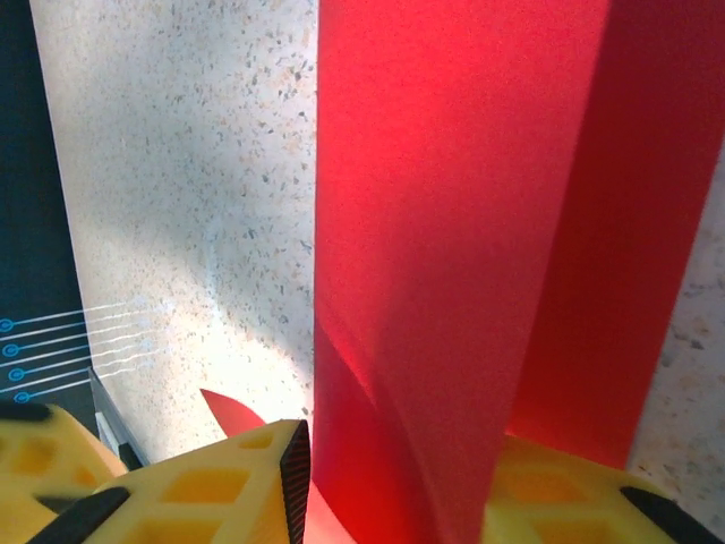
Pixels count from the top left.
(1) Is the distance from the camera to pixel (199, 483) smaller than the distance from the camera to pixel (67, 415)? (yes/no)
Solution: yes
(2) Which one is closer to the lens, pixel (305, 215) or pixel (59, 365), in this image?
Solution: pixel (305, 215)
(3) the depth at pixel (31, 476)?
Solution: about 11.5 cm
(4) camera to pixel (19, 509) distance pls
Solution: about 11.2 cm
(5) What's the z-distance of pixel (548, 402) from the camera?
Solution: about 9.0 cm
